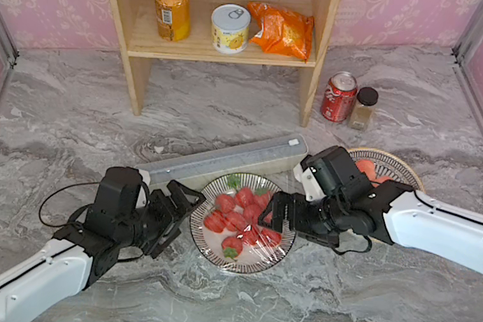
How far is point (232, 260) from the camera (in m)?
0.839
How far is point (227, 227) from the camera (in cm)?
90.0
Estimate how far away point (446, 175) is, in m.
1.002
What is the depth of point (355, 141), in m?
1.063
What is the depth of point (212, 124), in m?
1.088
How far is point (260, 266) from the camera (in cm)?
84.4
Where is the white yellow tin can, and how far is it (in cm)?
(230, 23), 90.4 cm
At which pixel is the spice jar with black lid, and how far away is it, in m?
(367, 96), 1.011 m
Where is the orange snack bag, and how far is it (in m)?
(282, 30), 0.903 m
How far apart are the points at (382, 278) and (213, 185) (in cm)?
35.6
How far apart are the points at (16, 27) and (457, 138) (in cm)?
109.9
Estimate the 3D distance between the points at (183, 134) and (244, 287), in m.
0.356
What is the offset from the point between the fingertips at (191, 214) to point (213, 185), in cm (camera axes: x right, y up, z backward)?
4.0, 3.8, -8.0
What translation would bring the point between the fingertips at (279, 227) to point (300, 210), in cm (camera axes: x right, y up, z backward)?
2.2, 5.4, 8.9
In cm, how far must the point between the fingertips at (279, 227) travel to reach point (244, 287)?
12.3
